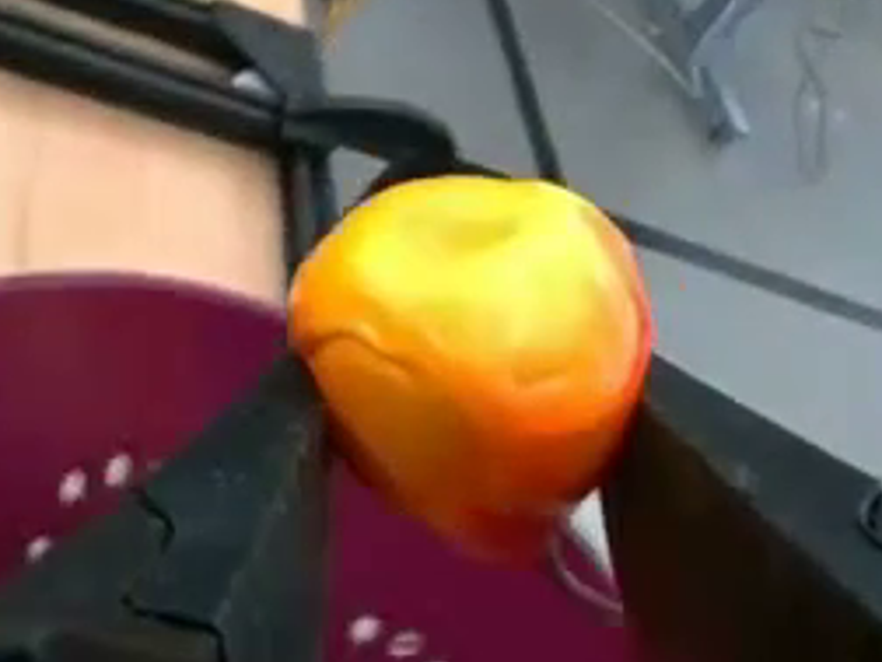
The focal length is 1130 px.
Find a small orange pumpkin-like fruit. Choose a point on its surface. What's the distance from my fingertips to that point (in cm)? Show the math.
Where the fingertips would meet: pixel (460, 388), depth ≈ 10.9 cm
Small orange pumpkin-like fruit: pixel (470, 327), depth ≈ 8.6 cm
Forward = object depth - fingertip depth = 8.6 - 10.9 = -2.3 cm
Right of the fingertips ≈ -0.1 cm
Down from the fingertips ≈ -0.8 cm
Distance = sqrt(forward^2 + right^2 + down^2) = sqrt((-2.3)^2 + (-0.1)^2 + (-0.8)^2) = 2.4 cm
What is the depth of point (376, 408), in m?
0.088
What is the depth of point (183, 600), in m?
0.060
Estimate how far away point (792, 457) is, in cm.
7.9
